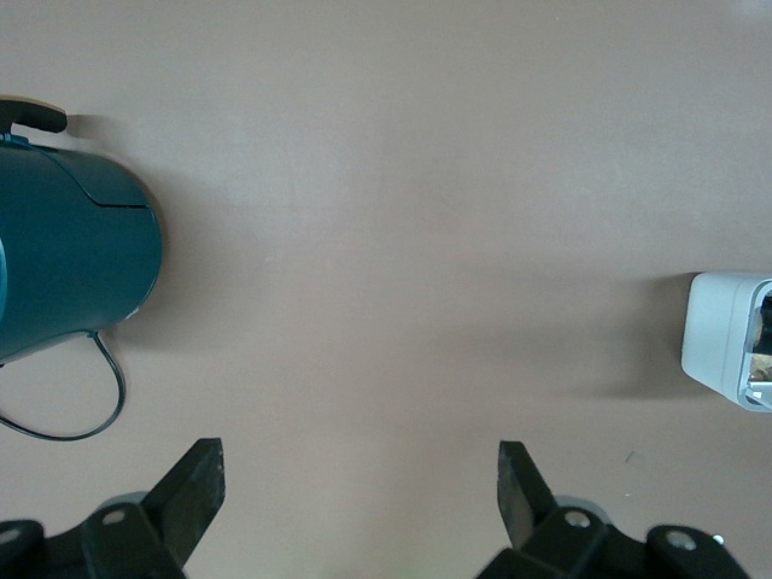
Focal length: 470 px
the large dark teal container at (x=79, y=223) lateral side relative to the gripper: Left
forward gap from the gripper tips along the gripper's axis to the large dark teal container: 299 millimeters
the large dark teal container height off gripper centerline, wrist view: Up by 106 millimeters
